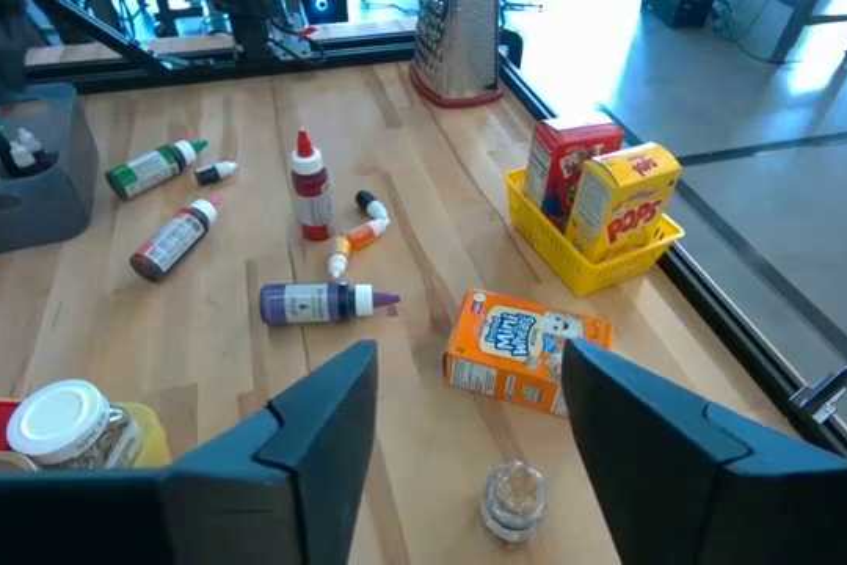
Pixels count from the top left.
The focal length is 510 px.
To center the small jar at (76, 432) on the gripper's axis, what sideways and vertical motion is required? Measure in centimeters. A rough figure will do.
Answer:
The sideways and vertical offset from the gripper's axis to the small jar at (76, 432) is 20 cm to the left and 12 cm down.
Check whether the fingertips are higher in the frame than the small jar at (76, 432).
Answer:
Yes.
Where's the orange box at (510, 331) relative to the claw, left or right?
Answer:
For the orange box at (510, 331), it's right.
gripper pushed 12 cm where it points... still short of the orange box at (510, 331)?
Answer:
Yes.
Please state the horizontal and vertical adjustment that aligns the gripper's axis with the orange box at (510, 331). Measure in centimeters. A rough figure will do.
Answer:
Move the gripper 5 cm to the right and 13 cm down.
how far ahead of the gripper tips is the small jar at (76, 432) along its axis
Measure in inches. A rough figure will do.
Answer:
5 in.
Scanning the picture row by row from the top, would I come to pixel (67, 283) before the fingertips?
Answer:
Yes.
